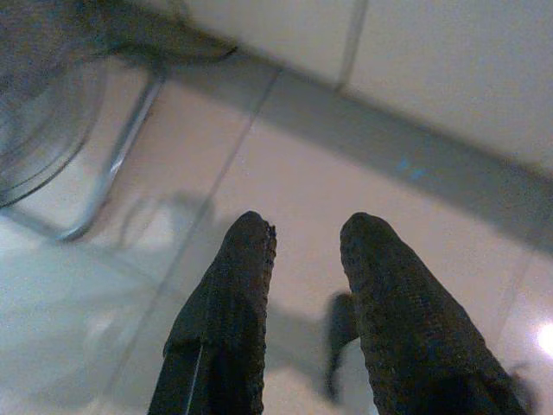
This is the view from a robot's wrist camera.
Input: Verify: the surface at (161, 213) has smaller depth from the camera than the surface at (427, 62).
[A] No
[B] Yes
Output: A
Input: How far does the camera sit from the surface at (185, 217)?
[A] 120.0 cm
[B] 68.0 cm
Output: B
Input: How far is the surface at (427, 62) located from the surface at (494, 312)?
[A] 87.7 cm
[B] 21.1 cm
[C] 43.0 cm
Output: C
Input: Roughly how far is the surface at (150, 269) from the surface at (161, 213) in the actual scene?
[A] 11.0 cm
[B] 6.5 cm
Output: A
Input: What's the distance between the surface at (439, 61) and the surface at (16, 293)?
[A] 84.7 cm
[B] 30.8 cm
[C] 51.1 cm
Output: A
Input: Estimate the distance from the camera to the surface at (150, 269).
[A] 67.1 cm
[B] 144.9 cm
Output: A
